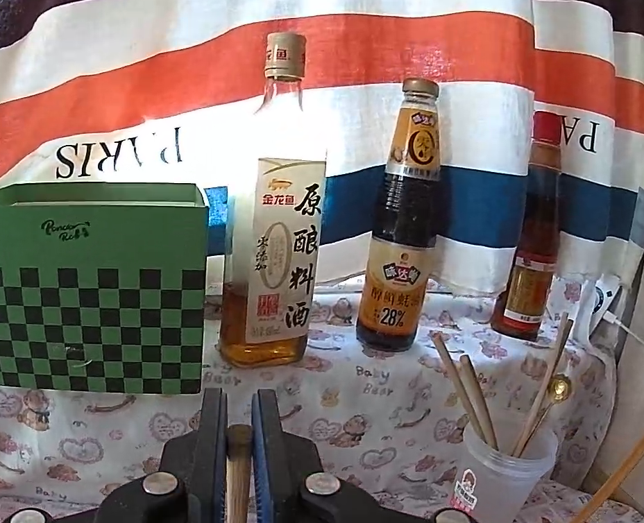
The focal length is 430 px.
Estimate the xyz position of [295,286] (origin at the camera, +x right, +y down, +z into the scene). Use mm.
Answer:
(-20, 19, 320)

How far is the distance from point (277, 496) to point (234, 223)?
0.25m

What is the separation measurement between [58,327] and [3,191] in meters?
0.14

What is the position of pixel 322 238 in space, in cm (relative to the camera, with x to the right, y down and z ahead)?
(0.1, -2.0, 38.5)

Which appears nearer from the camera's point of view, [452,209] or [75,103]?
[75,103]

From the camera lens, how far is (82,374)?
0.803ft

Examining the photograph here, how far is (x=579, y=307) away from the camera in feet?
1.55

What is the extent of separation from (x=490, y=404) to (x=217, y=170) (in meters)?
0.34

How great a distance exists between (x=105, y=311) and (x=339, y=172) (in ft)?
0.73

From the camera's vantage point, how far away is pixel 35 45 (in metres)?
0.23

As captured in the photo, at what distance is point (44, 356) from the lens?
0.763 feet

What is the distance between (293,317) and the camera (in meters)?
0.33

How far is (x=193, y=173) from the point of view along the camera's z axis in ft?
1.10

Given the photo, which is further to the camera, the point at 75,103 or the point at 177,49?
the point at 177,49

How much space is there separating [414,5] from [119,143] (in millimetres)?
296

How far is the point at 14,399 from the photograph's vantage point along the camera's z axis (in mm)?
245

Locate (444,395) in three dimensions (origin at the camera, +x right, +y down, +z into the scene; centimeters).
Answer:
(11.9, 12.2, 37.6)

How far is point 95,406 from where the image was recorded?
267 millimetres

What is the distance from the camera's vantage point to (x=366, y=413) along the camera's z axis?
347 mm

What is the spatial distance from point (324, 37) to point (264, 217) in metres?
0.16

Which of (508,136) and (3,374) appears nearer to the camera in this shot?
(3,374)
